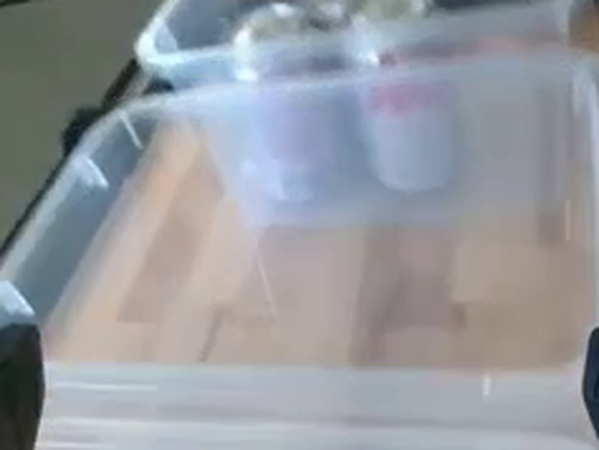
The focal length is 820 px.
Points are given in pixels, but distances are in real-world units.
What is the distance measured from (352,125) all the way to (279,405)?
0.718ft

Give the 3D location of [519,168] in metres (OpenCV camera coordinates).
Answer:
(0.122, -0.032, 0.468)

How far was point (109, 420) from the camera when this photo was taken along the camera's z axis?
0.901 ft

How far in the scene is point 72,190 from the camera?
395 millimetres

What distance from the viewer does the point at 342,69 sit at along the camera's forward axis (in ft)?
1.460

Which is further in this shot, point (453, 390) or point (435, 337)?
point (435, 337)

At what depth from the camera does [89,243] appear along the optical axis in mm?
403

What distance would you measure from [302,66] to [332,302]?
140 millimetres

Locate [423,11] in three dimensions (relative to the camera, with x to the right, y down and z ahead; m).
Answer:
(0.071, -0.124, 0.479)

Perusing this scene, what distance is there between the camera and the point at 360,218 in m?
0.538

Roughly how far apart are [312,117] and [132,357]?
0.186 m

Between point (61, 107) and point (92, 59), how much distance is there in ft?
0.969

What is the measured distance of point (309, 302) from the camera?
0.496m

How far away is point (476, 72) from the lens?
0.398m

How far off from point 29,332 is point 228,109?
1.128ft

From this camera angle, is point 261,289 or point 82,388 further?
point 261,289

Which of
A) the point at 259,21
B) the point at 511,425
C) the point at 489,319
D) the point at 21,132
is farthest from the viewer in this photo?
the point at 21,132

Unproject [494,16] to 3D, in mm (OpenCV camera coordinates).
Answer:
(93, -101, 402)

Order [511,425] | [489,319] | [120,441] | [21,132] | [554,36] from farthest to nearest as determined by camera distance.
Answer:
[21,132], [489,319], [554,36], [120,441], [511,425]

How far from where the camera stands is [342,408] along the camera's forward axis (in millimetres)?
256

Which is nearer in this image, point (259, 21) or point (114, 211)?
point (114, 211)

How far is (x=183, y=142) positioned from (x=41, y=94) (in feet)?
8.392

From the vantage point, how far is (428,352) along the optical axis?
444 millimetres
